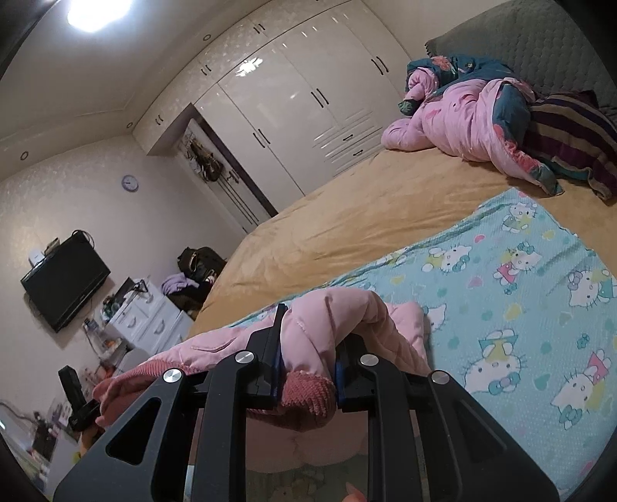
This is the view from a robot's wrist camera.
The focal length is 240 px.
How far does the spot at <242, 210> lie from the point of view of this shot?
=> 3.4 m.
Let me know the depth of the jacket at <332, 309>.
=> 0.1 m.
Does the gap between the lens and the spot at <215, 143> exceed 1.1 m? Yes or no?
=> Yes.
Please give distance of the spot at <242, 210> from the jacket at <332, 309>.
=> 3.5 m.
